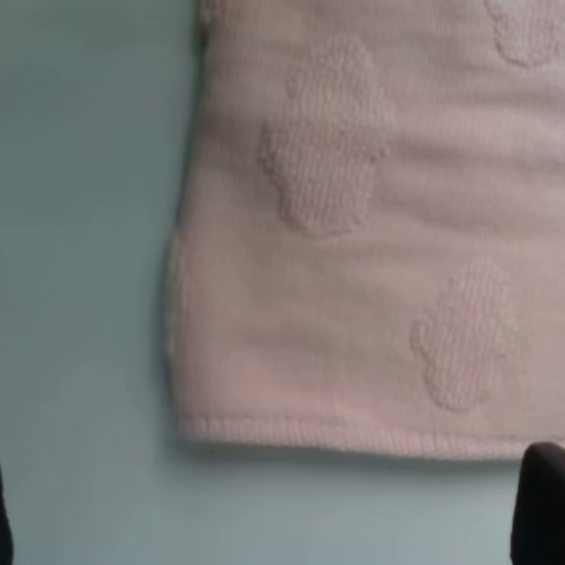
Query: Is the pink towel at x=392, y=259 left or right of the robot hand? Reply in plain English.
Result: From what I can see, right.
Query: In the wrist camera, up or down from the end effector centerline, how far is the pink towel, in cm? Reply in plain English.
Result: A correction of 1.4 cm up.
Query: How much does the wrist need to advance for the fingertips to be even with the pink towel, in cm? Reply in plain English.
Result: Estimated 6.5 cm.
